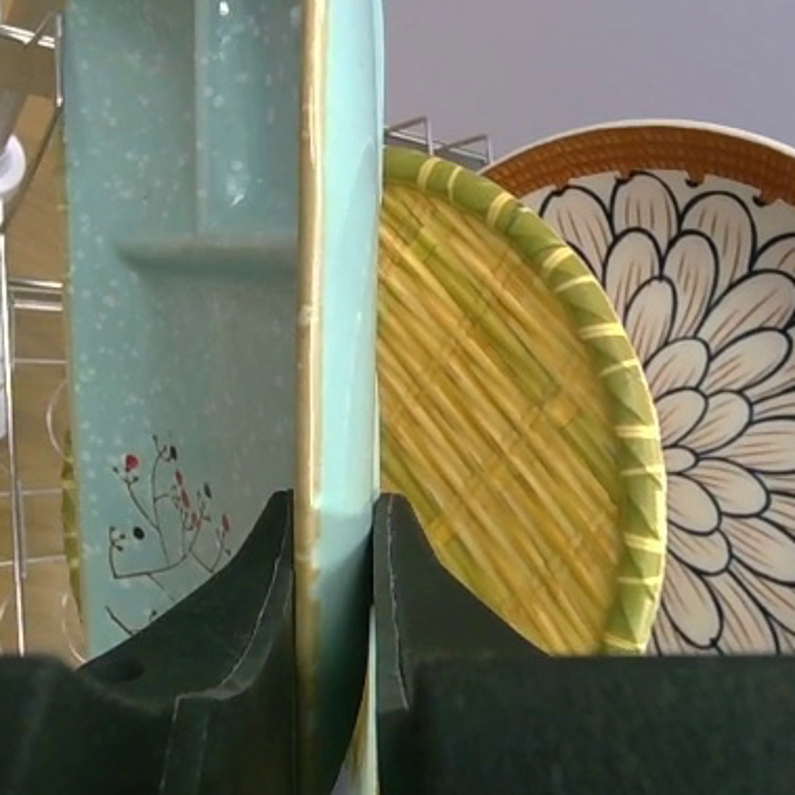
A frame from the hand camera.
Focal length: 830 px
Relative to the pale green plate located at (185, 208), is the camera's pointing error a rightward one?
Answer: yes
Would shoving the pale green plate located at (185, 208) rightward bring it closer to the middle of the picture?
Answer: yes
